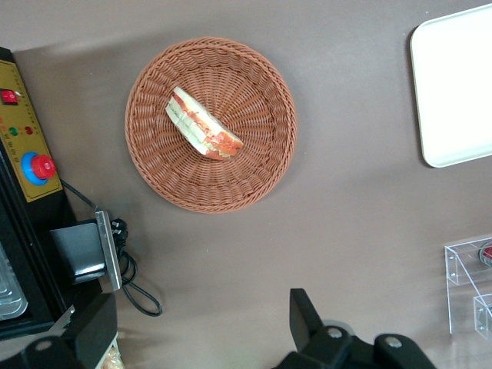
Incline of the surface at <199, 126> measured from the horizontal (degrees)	44
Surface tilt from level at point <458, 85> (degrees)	2
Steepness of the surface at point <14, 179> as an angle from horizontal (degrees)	75
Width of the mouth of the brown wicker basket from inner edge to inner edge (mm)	275
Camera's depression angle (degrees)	77
